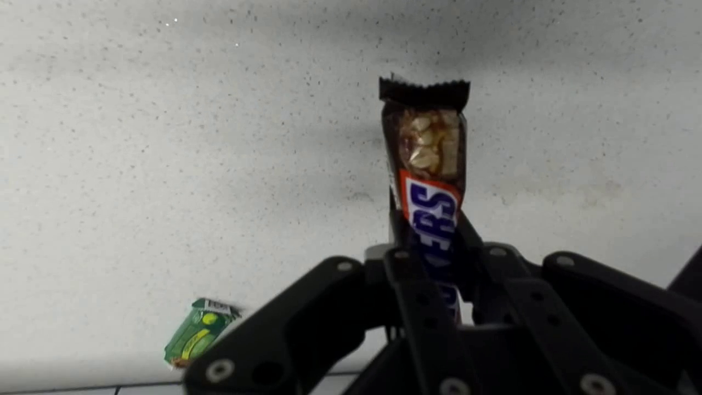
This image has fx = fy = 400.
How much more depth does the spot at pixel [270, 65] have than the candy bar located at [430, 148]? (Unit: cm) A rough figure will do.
15 cm

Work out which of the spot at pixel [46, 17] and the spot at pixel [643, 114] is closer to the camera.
The spot at pixel [46, 17]

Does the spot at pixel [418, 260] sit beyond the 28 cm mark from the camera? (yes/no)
No

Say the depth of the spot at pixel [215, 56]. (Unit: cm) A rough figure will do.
29 cm

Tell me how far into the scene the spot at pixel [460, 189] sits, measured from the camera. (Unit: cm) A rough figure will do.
15 cm

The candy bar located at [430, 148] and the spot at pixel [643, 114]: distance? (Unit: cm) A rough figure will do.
31 cm

